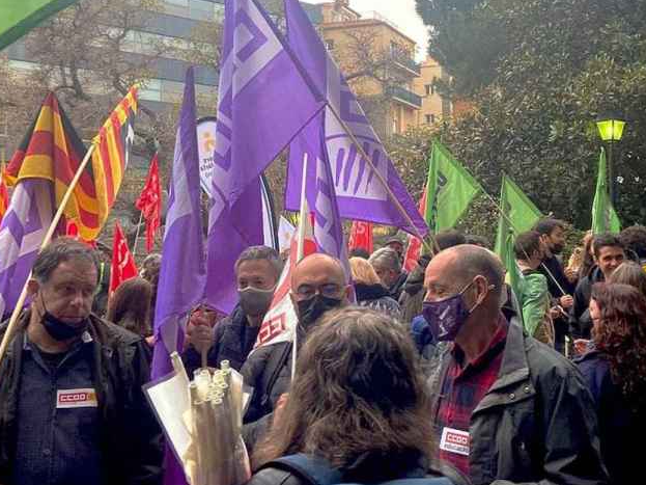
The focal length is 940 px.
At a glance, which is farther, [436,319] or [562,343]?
[562,343]

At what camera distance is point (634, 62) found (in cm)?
1912

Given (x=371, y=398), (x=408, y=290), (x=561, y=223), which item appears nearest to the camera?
(x=371, y=398)

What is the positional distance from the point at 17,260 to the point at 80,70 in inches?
1193

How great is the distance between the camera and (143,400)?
3.60 meters

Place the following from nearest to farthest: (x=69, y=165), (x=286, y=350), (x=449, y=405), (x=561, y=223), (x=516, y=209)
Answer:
(x=449, y=405) < (x=286, y=350) < (x=69, y=165) < (x=561, y=223) < (x=516, y=209)

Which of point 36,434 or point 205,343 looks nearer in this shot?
point 36,434

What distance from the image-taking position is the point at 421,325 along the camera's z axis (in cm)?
434

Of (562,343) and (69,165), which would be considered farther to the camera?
(562,343)

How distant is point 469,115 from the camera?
21.6 meters

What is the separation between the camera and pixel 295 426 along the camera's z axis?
2151 millimetres

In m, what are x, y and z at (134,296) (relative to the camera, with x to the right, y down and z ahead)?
(-0.99, 0.28, 5.04)

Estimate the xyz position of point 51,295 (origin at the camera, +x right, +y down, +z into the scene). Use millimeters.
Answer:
(-1007, 197, 3567)

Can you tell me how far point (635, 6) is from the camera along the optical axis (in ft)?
66.4

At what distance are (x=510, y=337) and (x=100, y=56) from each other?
2931 centimetres

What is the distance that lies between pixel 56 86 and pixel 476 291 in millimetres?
29378

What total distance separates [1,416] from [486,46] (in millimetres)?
34496

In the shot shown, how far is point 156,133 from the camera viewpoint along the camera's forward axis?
29585 millimetres

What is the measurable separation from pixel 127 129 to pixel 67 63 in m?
25.2

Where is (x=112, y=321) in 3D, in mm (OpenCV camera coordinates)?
(-1110, 417, 5058)

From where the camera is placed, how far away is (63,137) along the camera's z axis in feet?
16.7

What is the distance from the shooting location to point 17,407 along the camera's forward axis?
3406 mm

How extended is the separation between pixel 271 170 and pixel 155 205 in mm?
23883
